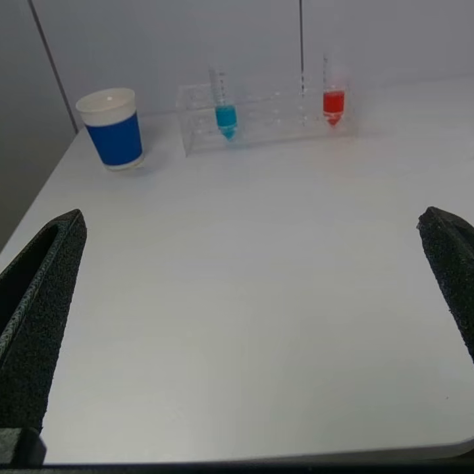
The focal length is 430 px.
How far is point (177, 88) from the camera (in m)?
0.731
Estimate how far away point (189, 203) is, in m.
0.506
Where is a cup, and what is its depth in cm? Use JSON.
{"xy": [106, 109], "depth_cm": 54.4}
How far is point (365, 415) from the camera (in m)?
0.275
